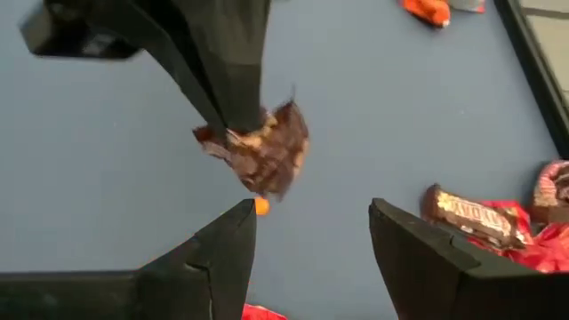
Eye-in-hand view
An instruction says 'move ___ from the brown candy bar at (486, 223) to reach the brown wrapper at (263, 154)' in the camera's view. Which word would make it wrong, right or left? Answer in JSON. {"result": "right"}
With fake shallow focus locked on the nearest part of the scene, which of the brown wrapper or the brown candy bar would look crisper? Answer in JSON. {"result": "the brown wrapper"}
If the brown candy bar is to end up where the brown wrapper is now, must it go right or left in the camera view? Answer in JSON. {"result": "left"}
